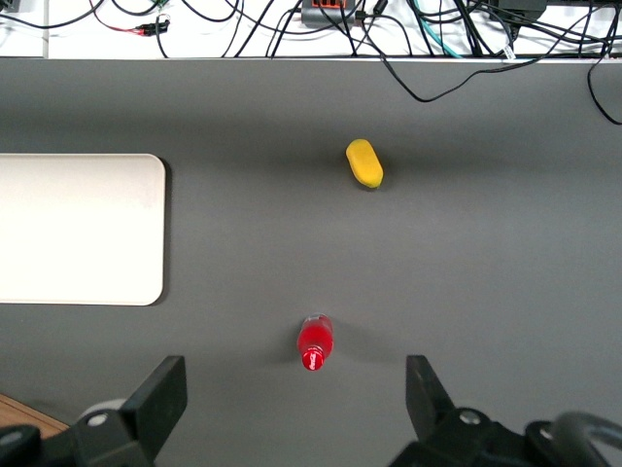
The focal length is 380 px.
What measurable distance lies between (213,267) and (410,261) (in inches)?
13.55

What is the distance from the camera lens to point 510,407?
63.6 cm

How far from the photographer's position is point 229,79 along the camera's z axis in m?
0.669

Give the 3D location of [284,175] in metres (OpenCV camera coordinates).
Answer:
(-0.055, -0.102, 0.660)

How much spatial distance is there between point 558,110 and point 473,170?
0.185 meters

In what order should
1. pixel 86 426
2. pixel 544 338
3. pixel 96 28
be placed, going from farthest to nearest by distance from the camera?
pixel 96 28, pixel 544 338, pixel 86 426

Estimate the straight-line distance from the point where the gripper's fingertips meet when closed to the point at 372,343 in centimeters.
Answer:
52.1

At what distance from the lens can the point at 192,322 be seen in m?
0.655

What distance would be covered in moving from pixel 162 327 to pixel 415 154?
1.765 feet

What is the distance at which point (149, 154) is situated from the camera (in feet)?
2.183

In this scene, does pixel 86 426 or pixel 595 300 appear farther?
pixel 595 300

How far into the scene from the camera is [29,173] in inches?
26.42

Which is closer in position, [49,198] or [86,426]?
[86,426]

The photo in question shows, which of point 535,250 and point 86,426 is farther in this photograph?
point 535,250

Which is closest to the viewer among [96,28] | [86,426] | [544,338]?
[86,426]

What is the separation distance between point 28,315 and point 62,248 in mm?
134

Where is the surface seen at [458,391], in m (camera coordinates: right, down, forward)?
(0.245, 0.271, 0.639)

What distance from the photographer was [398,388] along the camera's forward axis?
25.27 inches

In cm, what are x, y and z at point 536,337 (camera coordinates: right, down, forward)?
(38.1, 17.8, 63.9)

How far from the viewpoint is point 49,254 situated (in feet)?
2.180

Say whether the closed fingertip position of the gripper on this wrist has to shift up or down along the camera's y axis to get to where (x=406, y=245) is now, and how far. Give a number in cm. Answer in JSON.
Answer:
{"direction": "up", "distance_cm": 3.3}

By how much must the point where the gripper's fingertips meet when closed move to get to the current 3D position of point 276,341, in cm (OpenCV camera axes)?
(-5.8, 13.4, 49.5)

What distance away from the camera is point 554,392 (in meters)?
0.635

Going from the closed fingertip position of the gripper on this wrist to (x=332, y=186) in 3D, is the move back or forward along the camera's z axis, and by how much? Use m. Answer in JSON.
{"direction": "forward", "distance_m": 0.502}

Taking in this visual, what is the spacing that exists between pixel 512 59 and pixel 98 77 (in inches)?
29.29

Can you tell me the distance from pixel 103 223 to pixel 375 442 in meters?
0.612

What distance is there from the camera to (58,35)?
0.684 meters
